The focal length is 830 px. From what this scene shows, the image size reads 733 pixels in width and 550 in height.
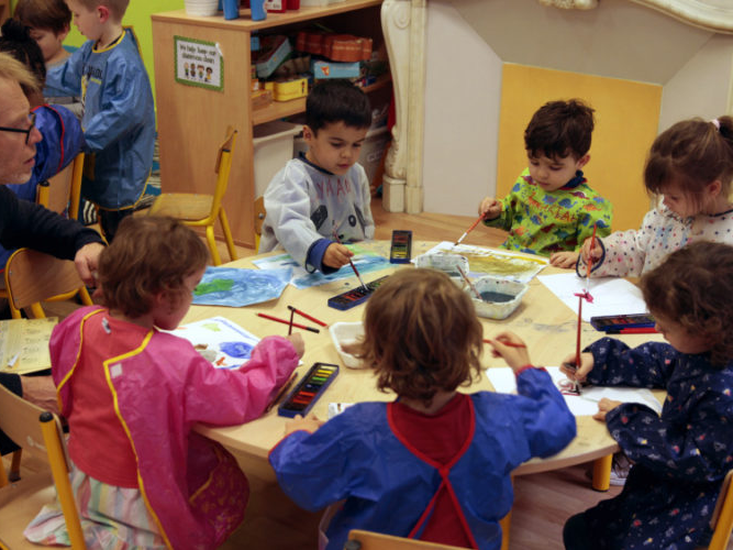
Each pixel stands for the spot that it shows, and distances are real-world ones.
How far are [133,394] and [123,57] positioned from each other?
7.66 ft

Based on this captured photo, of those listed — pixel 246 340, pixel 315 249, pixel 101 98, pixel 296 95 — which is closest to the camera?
pixel 246 340

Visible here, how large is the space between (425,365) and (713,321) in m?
0.52

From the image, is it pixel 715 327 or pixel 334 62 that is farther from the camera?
pixel 334 62

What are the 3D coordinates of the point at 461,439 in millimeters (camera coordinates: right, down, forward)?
(149, 258, 1313)

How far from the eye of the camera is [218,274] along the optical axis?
7.17 feet

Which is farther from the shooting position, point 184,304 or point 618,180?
point 618,180

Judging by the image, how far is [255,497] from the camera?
2.35 meters

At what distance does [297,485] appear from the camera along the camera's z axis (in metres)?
1.37

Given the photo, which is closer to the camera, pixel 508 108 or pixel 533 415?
pixel 533 415

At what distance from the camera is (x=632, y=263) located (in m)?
2.28

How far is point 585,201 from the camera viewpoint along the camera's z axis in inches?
103

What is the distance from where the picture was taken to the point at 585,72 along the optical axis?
4000mm

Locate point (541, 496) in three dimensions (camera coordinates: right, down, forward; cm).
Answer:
(50, 63, 237)

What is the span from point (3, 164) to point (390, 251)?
104 cm

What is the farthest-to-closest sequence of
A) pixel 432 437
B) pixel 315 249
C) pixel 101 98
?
pixel 101 98, pixel 315 249, pixel 432 437

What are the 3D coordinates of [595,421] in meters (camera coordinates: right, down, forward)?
(0.42, 0.27, 1.55)

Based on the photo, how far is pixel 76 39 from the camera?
5275 mm

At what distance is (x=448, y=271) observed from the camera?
7.09 feet

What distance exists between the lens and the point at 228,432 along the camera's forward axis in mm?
1491

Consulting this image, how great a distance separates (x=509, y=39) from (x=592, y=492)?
2.52 metres

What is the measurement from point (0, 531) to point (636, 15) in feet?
10.9

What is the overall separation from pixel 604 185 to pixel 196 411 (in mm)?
3015
